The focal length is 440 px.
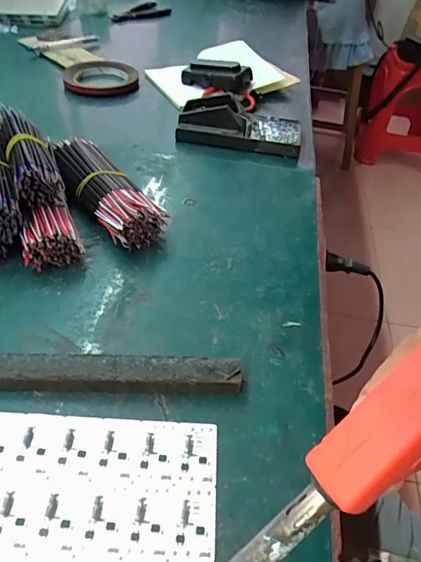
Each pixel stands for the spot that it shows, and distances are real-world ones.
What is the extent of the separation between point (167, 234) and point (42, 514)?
26.6 centimetres

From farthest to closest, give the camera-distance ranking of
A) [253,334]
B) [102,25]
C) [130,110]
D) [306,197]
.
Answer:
1. [102,25]
2. [130,110]
3. [306,197]
4. [253,334]

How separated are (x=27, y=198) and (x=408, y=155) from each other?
2225 mm

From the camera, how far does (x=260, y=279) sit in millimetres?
399

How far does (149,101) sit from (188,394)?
0.516 meters

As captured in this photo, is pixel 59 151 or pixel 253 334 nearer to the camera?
pixel 253 334

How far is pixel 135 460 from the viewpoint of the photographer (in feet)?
0.912

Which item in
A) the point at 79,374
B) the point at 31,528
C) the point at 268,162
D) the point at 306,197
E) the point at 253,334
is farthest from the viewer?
the point at 268,162

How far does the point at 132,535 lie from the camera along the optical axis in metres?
0.249

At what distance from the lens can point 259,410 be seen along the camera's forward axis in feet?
1.009

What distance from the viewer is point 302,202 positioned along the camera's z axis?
0.488 meters

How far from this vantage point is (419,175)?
2.233 m

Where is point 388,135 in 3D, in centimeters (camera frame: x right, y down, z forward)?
(85.0, -69.4, 209.4)

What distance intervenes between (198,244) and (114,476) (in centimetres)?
23.0

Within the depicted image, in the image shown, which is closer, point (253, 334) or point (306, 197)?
point (253, 334)

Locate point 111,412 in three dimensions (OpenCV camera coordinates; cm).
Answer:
(-6.8, 9.0, 30.1)

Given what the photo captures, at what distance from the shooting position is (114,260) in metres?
0.410

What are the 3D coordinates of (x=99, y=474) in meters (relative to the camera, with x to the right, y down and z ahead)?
(-0.069, 0.119, 0.271)

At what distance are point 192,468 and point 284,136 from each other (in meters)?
0.454

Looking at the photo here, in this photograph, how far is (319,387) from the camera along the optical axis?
1.060ft

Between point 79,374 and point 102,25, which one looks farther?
point 102,25

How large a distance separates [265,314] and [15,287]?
21.9 cm

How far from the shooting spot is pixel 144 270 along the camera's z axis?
1.323ft
